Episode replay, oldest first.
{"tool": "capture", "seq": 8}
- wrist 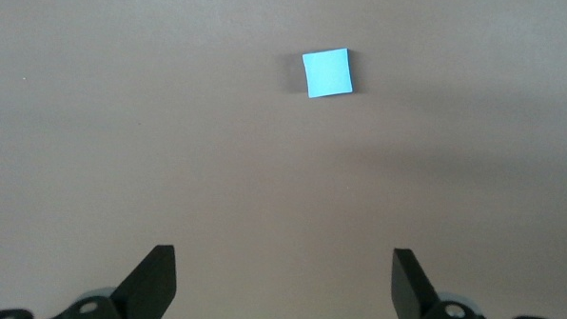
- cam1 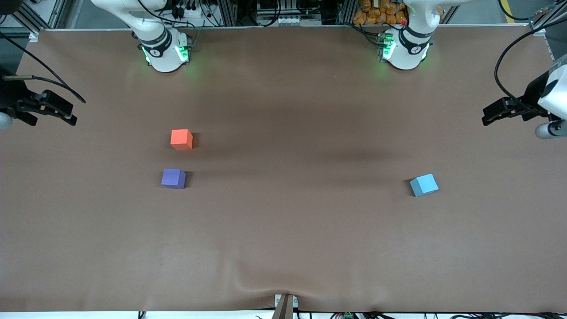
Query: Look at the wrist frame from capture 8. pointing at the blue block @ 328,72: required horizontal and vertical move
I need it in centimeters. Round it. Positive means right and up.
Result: +4, +11
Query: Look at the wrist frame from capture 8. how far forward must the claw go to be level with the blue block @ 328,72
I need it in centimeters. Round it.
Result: 36
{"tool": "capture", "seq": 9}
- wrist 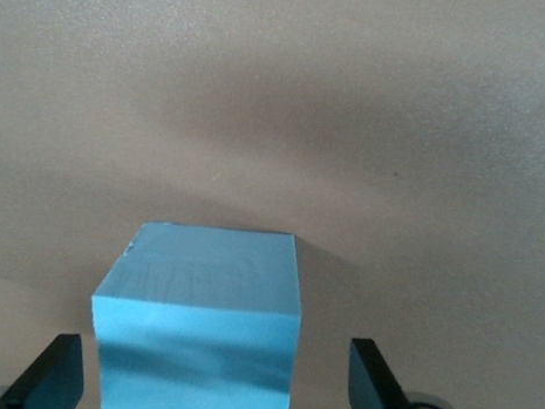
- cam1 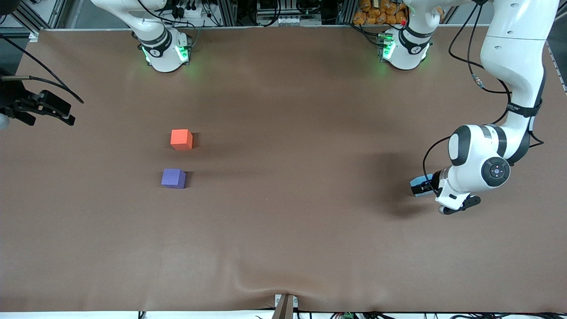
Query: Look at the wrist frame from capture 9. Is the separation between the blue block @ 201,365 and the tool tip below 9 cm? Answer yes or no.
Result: yes
